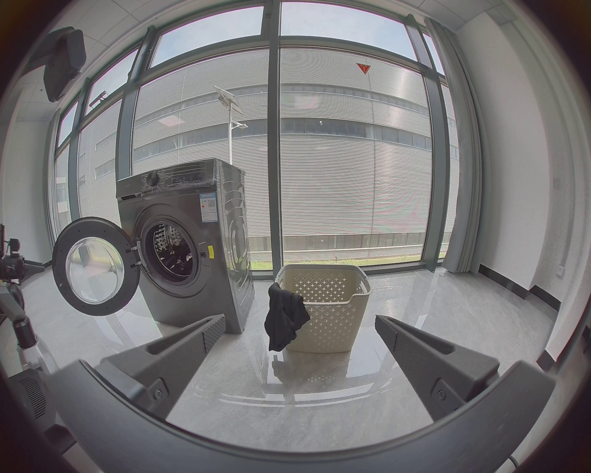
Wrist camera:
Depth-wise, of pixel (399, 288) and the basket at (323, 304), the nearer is the basket at (323, 304).
